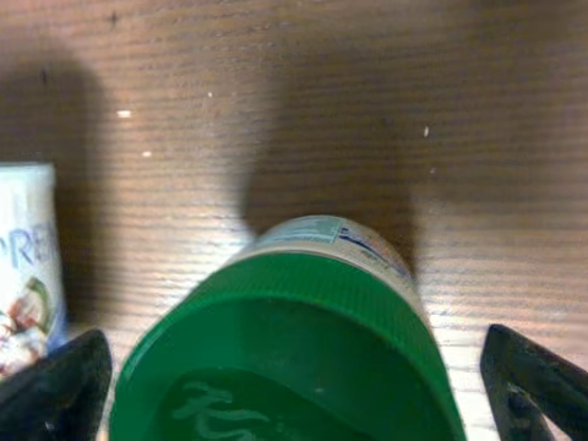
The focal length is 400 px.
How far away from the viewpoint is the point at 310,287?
0.069 metres

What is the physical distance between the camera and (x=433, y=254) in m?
0.141

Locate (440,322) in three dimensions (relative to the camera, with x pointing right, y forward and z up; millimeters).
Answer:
(53, 144, -37)

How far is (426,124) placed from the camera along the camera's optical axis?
0.135 m

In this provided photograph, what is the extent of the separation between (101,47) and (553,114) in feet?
0.536

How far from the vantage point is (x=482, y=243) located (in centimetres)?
13.8

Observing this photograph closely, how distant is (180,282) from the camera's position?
160mm

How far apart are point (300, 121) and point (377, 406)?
10.3cm

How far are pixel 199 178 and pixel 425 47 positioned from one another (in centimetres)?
9.3

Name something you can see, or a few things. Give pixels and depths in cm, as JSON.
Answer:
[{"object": "green-lidded jar", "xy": [293, 343], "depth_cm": 6.5}]

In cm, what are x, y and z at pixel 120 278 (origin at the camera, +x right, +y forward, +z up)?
(-7.2, 16.5, -2.4)

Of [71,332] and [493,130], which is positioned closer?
[493,130]

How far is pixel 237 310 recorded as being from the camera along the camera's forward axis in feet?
0.217

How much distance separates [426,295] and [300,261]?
82 mm

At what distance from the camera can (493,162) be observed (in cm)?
13.4

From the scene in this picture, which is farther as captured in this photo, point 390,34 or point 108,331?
point 108,331

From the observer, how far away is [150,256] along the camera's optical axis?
0.161m
